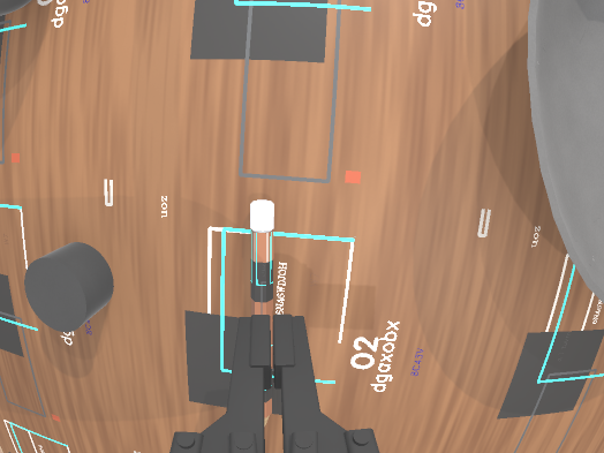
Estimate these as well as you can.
> Find the depth of the surface at (70, 289). In centimetres, please.
14.4
> How far do you reckon the surface at (326, 45) is from the cylinder at (68, 286)? In centimetres, please.
14.3
> Estimate the true distance between the pencil at (263, 270) and the surface at (487, 67). In centimetres, please.
12.2
> Measure how far the surface at (285, 239) and the surface at (595, 104) are from each other. In centimetres, please.
15.0
> distance from camera to the cylinder at (68, 286)? In centimetres, please.
14.4
> Let me know whether the surface at (285, 239) is farther from the camera than 10 cm.
yes
